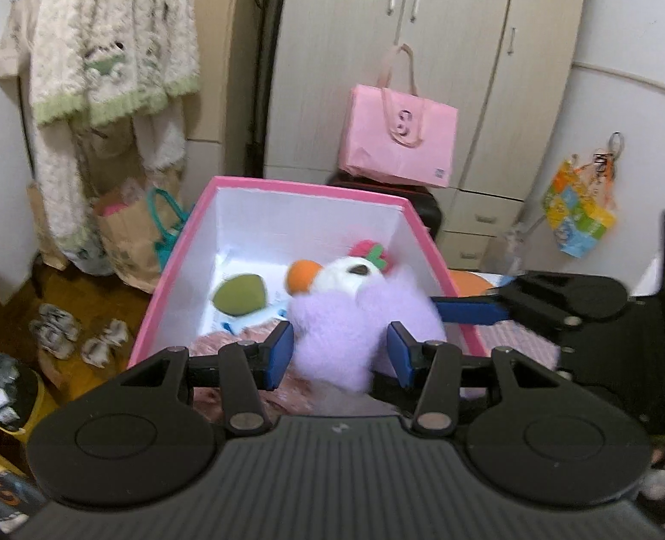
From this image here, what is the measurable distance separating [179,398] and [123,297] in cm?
128.4

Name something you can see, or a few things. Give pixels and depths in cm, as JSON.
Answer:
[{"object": "pink box", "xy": [300, 189], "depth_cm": 31.7}, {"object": "purple plush toy", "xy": [356, 332], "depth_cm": 15.5}, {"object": "pink paper bag", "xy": [399, 139], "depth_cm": 84.3}]

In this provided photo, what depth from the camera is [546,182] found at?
3.352 feet

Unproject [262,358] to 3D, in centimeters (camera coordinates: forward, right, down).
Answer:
(10.7, -2.4, 3.1)

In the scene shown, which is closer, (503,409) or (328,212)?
(503,409)

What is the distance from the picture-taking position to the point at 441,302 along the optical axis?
0.637ft

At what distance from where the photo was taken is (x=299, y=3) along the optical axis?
2.170 feet

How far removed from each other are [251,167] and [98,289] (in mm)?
820

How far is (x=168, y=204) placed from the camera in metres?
0.933

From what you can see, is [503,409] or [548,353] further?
[548,353]

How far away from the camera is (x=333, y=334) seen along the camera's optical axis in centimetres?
15.2

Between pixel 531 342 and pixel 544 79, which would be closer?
pixel 531 342

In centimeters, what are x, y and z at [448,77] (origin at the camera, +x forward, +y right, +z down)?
(82.5, 36.5, -60.1)

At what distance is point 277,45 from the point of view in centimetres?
74.0

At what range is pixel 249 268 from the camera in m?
0.362

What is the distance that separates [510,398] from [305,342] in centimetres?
10.3

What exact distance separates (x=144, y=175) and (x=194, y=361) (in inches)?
41.78

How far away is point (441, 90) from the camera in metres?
0.855
